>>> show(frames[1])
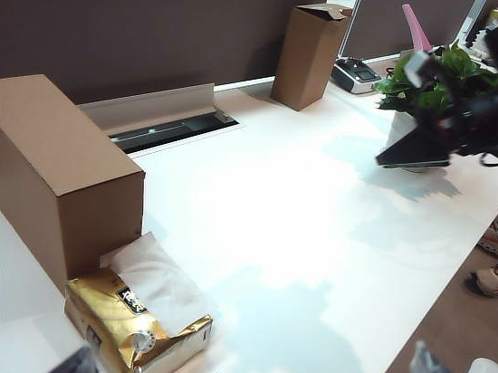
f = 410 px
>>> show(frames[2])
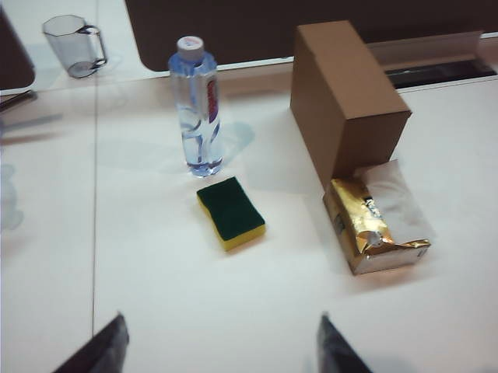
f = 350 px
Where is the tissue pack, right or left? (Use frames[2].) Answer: right
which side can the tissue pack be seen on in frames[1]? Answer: left
